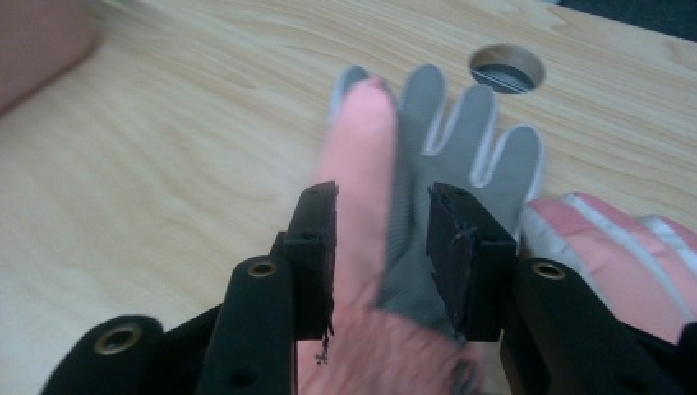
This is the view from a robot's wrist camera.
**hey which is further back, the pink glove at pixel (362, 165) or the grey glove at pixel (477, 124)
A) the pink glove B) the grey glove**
B) the grey glove

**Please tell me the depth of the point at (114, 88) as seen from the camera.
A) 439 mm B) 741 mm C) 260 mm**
C) 260 mm

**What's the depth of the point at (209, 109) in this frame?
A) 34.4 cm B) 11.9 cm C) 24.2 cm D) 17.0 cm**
C) 24.2 cm

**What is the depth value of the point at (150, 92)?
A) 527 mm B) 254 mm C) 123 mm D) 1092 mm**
B) 254 mm

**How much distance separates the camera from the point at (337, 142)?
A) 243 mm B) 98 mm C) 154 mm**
C) 154 mm

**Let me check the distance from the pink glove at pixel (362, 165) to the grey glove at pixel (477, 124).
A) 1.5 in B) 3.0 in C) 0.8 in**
B) 3.0 in

